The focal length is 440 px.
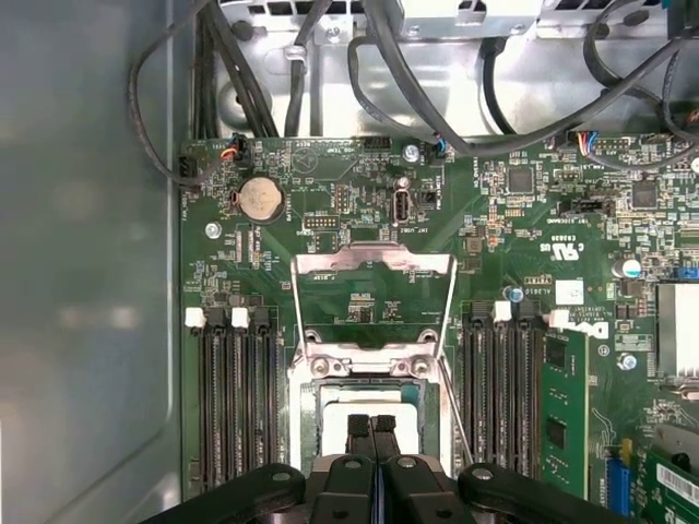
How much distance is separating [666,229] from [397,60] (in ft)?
0.51

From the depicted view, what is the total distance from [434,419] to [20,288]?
0.550 feet

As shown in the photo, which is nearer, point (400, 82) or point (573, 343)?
point (400, 82)

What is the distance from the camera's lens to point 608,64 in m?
0.22

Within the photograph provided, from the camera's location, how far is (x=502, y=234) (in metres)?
0.20

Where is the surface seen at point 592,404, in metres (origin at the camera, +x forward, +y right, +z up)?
(0.202, 0.115, -0.065)

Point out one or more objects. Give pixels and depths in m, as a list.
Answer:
- board (327, 175): 0.206 m
- cpu cover (341, 260): 0.200 m
- white tag (569, 292): 0.202 m

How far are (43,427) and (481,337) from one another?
6.63 inches

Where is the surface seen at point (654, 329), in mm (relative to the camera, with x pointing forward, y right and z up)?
(201, 145, -29)

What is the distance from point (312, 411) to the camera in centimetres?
20.3

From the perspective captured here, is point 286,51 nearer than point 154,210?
No

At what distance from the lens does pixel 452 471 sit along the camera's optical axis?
0.20 m

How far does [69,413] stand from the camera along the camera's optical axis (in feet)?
0.43

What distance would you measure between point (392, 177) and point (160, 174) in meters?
0.11

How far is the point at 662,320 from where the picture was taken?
198mm

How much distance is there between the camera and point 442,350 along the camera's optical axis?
0.20m

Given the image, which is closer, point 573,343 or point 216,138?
point 573,343

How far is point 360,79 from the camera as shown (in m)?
0.22
